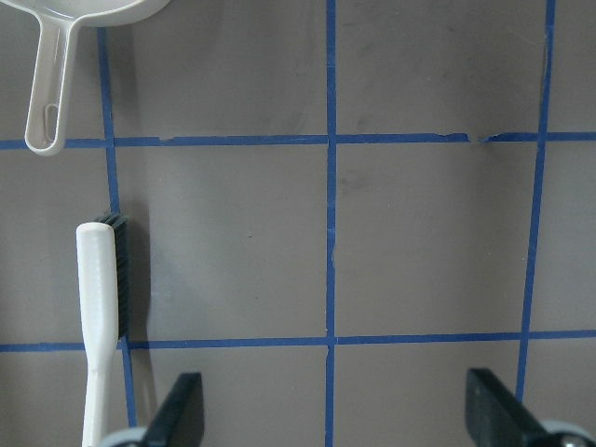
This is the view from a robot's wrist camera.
Operator: What's the tool-frame vertical offset between the gripper's line and the white brush handle located at (96,247) (centimeters)?
Robot: 0.8 centimetres up
Operator: how far do the fingers have to go forward to get to the dustpan handle located at (50,92)
Report lengths in centimeters.
Robot: 25.8 centimetres
Operator: does the gripper need to shift right to line up with the white brush handle located at (96,247)
Yes or no?
Robot: No
Operator: How far must I push the gripper forward so the fingertips line up with the white brush handle located at (96,247) (centimeters)?
Robot: 27.9 centimetres
Operator: left/right + up/down from the tool axis to the dustpan handle located at (50,92)
Report lengths in centimeters.
Robot: 24.7 centimetres left, 15.8 centimetres up
